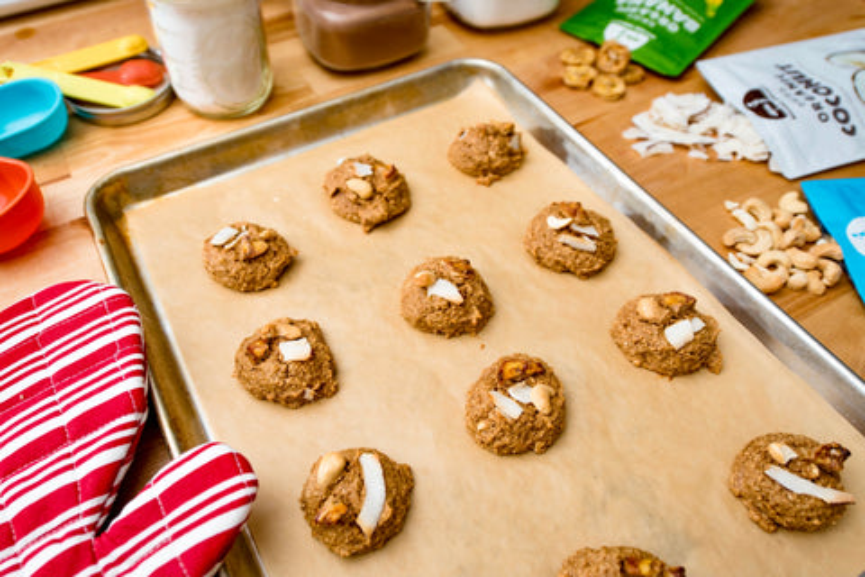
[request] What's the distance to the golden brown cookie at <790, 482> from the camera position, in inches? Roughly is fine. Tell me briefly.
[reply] From the lens, the golden brown cookie at <790, 482> is about 16 in away.
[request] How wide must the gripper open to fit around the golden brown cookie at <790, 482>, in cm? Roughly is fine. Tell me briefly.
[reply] The golden brown cookie at <790, 482> measures 6 cm across.
